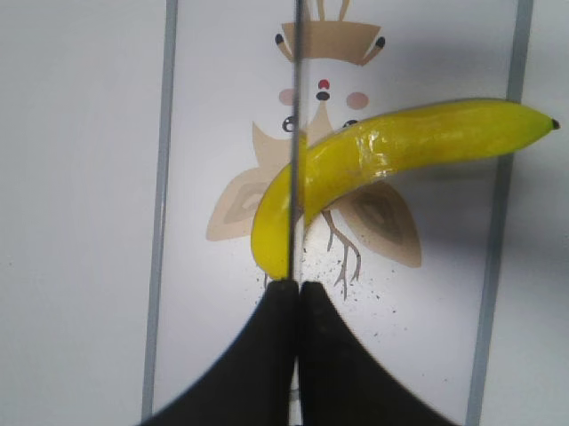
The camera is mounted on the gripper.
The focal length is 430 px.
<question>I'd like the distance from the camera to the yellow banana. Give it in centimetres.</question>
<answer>24.4</answer>
